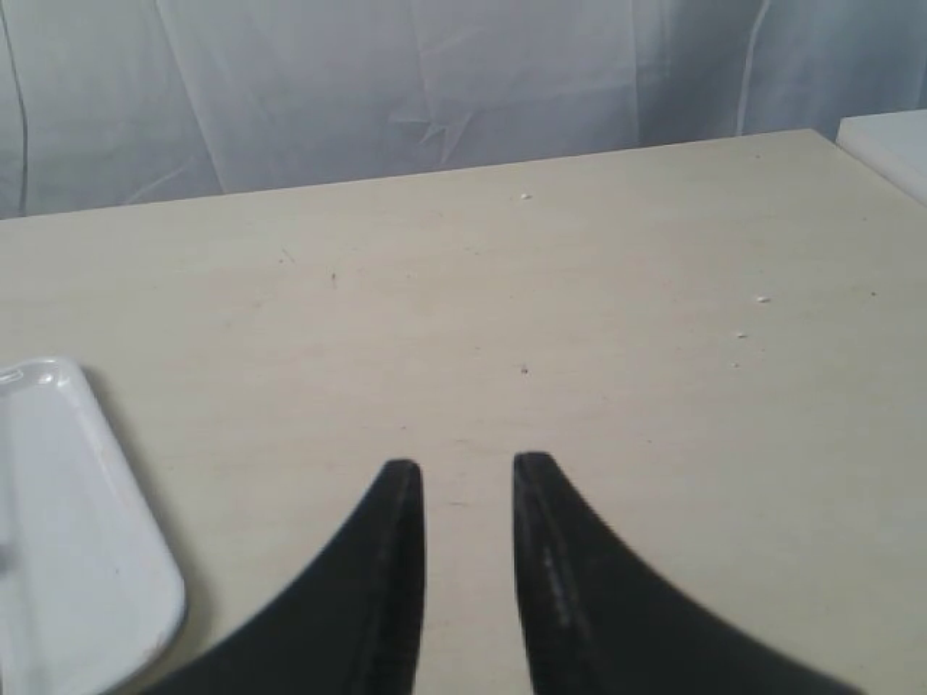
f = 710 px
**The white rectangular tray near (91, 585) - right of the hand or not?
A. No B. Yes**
A

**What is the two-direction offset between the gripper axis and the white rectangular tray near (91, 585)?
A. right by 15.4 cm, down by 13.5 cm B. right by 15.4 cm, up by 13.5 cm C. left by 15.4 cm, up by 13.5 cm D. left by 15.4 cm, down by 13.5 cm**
D

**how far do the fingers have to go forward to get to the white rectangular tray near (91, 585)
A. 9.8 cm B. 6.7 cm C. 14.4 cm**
C

